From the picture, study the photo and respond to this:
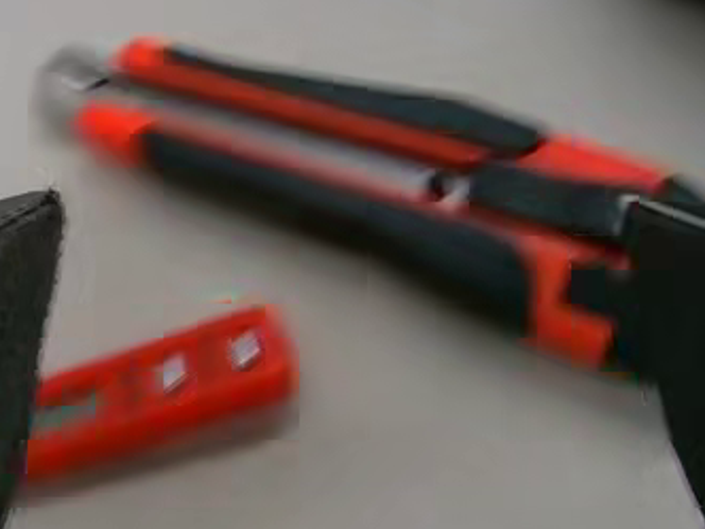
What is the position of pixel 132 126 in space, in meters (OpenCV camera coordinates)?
(-0.050, -0.031, 0.188)

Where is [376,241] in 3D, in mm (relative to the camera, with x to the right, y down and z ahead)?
(5, -5, 166)

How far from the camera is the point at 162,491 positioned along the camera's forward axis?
152mm

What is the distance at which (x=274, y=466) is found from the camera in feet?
0.503

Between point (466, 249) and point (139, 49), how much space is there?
9.7 centimetres

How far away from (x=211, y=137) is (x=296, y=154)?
0.020 metres

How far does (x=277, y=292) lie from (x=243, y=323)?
17mm

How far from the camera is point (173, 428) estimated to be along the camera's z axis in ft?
0.508

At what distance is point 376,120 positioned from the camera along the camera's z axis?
0.174 metres

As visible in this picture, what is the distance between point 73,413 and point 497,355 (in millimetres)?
80

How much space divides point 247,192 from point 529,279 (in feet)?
0.204

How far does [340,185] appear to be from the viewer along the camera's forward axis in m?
0.170

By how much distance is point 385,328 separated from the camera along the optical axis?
16.7cm

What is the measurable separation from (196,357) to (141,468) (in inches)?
0.92

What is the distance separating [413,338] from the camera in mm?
165

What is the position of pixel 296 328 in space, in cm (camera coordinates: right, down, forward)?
(-1.2, 1.3, 17.0)

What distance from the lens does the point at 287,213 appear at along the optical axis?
0.177 m

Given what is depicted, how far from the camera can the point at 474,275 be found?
156mm
